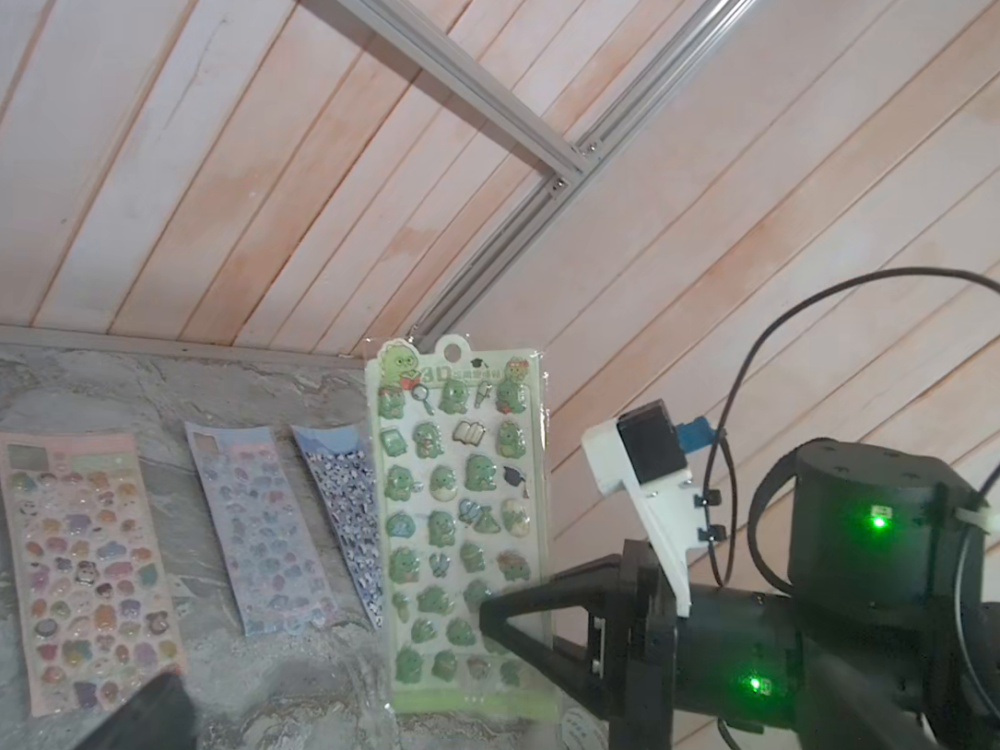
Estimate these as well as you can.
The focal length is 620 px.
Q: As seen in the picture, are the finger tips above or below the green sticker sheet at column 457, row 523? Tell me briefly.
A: The finger tips appear below the green sticker sheet at column 457, row 523 in the picture.
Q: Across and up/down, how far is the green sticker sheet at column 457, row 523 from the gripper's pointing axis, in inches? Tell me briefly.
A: Shift 0.9 in left and 5.5 in down.
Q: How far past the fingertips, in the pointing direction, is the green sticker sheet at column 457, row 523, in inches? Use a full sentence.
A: The green sticker sheet at column 457, row 523 lies ahead of the gripper tips, along the gripper axis, by 7.5 in.
